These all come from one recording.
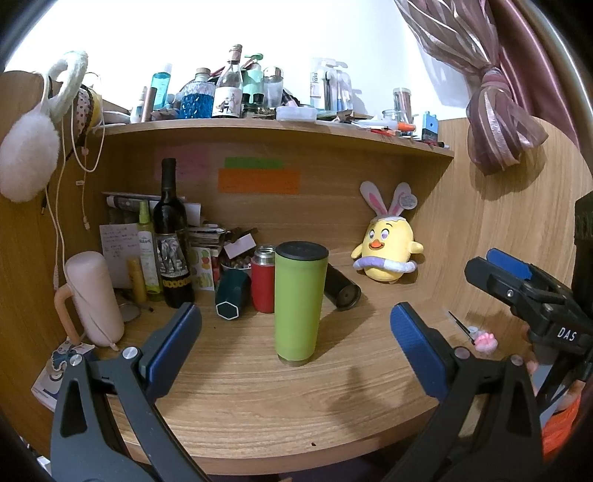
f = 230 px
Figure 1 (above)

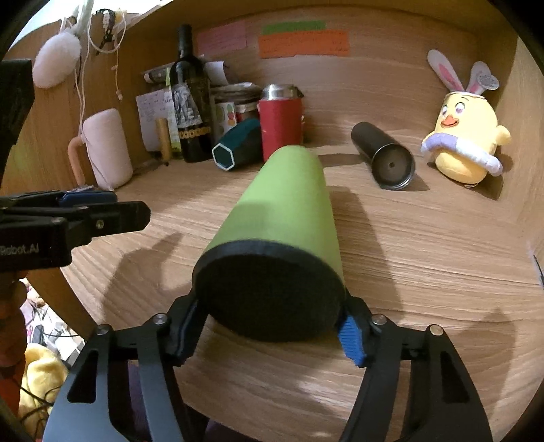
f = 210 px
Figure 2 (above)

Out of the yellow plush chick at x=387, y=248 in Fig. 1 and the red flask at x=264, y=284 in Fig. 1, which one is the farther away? The yellow plush chick sits farther back.
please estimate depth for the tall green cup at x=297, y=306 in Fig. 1 I'd estimate 27.3 centimeters.
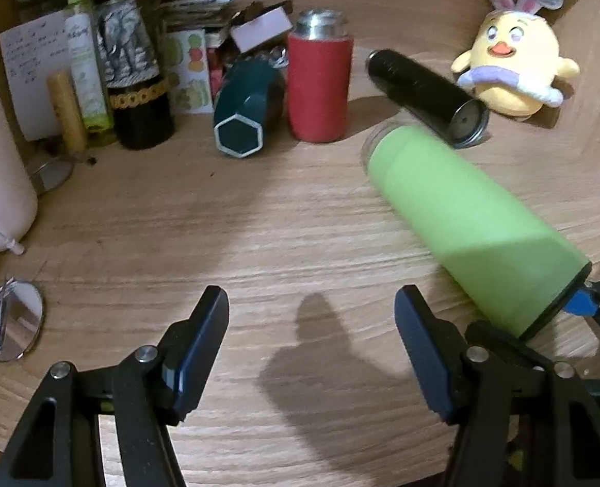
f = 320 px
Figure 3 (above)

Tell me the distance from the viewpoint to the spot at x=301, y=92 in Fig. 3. It's roughly 26.6 centimeters from the lens.
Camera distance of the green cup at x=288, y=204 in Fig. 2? The camera is 10.0 centimeters from the green cup at x=288, y=204 in Fig. 2.
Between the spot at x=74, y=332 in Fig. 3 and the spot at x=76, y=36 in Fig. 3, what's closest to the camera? The closer one is the spot at x=74, y=332 in Fig. 3.
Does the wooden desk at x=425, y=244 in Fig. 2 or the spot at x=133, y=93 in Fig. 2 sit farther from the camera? The spot at x=133, y=93 in Fig. 2, I'd say.
